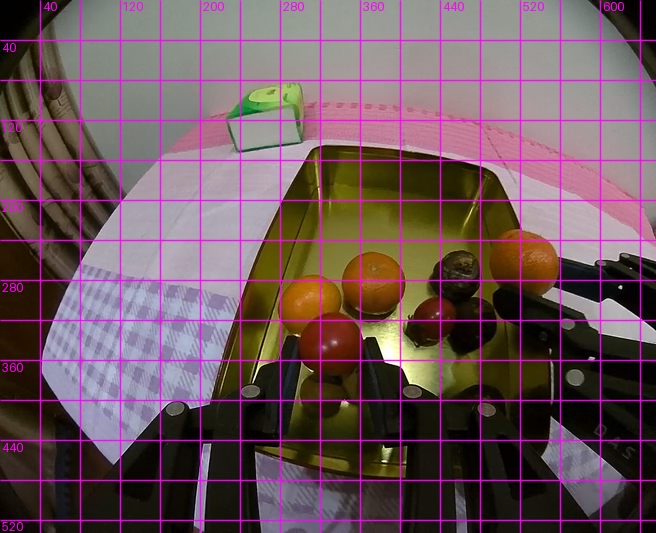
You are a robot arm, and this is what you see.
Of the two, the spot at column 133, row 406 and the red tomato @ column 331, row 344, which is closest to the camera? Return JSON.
{"value": "red tomato @ column 331, row 344"}
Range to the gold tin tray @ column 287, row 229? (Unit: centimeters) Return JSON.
{"value_cm": 18.4}
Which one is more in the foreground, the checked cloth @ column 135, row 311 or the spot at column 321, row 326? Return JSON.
{"value": "spot at column 321, row 326"}
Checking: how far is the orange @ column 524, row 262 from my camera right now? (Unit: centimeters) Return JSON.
{"value_cm": 9.4}
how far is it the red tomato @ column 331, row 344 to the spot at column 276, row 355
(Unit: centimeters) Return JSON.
{"value_cm": 7.1}
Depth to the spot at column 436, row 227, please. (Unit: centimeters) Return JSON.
{"value_cm": 21.0}
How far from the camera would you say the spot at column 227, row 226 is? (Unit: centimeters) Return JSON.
{"value_cm": 22.9}
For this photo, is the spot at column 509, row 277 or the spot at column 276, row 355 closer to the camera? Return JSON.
{"value": "spot at column 509, row 277"}
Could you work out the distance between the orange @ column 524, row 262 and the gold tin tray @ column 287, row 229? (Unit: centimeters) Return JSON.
{"value_cm": 15.6}
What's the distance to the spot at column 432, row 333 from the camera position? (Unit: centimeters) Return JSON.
{"value_cm": 14.3}
